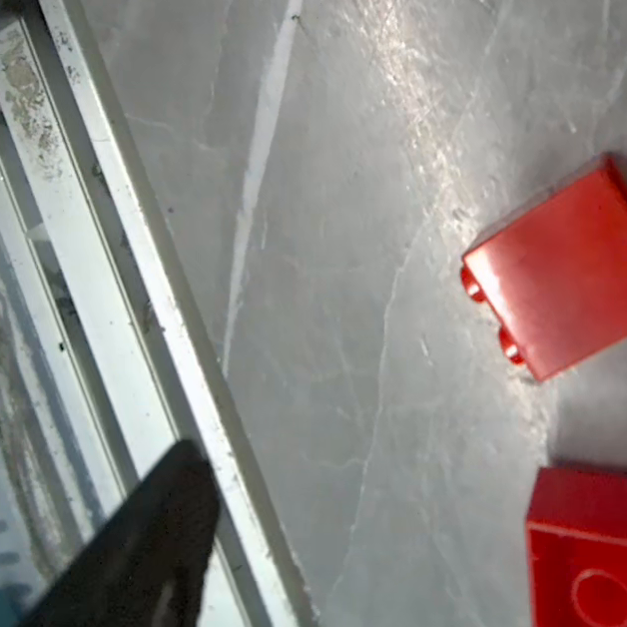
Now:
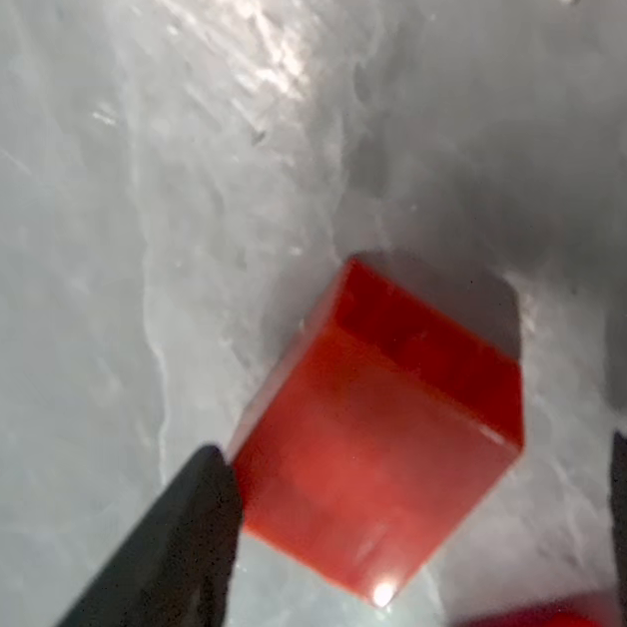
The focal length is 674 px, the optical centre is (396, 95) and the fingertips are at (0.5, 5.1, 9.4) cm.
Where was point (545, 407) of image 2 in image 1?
out of view
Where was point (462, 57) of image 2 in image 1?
out of view
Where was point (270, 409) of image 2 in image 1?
[507, 228]
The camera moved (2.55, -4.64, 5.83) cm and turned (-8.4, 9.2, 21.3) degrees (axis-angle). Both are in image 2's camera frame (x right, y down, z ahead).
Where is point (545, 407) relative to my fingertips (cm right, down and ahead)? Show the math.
Match in image 1: out of view, so can't triangulate
Depth by eye ≈ 10.5 cm
Right of the camera ≈ 2.3 cm
Down from the camera ≈ 4.5 cm
Offset = (right, down, depth) − fingertips = (2.3, 4.5, 10.5) − (0.5, 5.1, 9.4) = (1.8, -0.6, 1.1) cm
Between the fingers? maybe
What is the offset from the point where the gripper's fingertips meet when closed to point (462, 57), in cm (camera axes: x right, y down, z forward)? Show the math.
Match in image 1: out of view, so can't triangulate
Depth by eye ≈ 8.8 cm
Right of the camera = (x − centre x) × depth ÷ focal length = (462 − 396) × 8.8 ÷ 674 = 0.9 cm
Down from the camera = (y − centre y) × depth ÷ focal length = (57 − 95) × 8.8 ÷ 674 = -0.5 cm
Offset = (right, down, depth) − fingertips = (0.9, -0.5, 8.8) − (0.5, 5.1, 9.4) = (0.4, -5.6, -0.6) cm
Between the fingers? no
